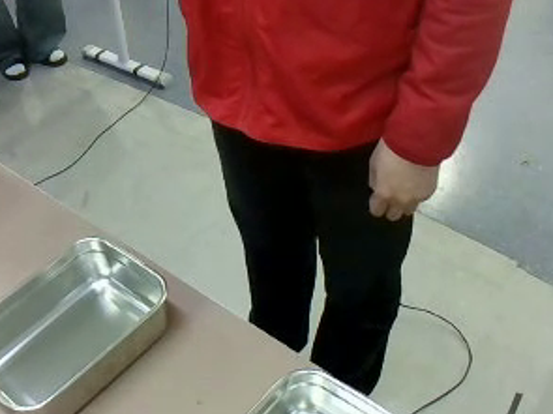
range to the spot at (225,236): 1.98 m
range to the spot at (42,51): 2.66 m
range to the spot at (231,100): 0.85 m
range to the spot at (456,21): 0.62 m
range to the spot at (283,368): 0.60 m
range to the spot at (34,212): 0.77 m
